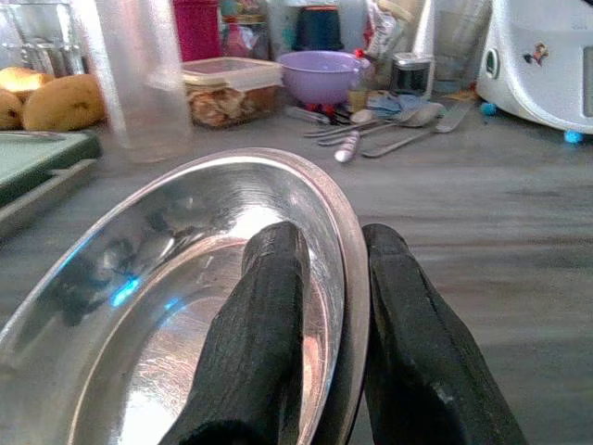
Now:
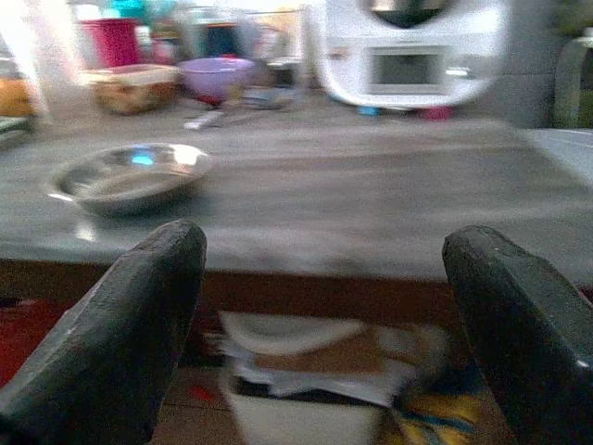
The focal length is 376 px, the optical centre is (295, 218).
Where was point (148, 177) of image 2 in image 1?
hidden
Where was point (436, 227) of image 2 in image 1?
out of view
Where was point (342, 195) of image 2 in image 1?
out of view
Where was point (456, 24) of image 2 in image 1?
out of view
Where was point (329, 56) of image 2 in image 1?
[520, 57]
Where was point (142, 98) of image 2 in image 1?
[237, 106]
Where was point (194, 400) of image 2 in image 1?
out of view
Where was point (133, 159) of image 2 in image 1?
hidden
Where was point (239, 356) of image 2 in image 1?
hidden
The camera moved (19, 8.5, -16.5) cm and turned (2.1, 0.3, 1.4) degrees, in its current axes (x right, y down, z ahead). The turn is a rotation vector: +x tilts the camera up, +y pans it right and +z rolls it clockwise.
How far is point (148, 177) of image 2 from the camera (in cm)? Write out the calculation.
Match in image 1: hidden, so can't triangulate
Estimated depth ≈ 38.0 cm
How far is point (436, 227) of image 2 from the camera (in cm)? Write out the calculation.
Match in image 1: out of view, so can't triangulate
Estimated depth ≈ 28.2 cm
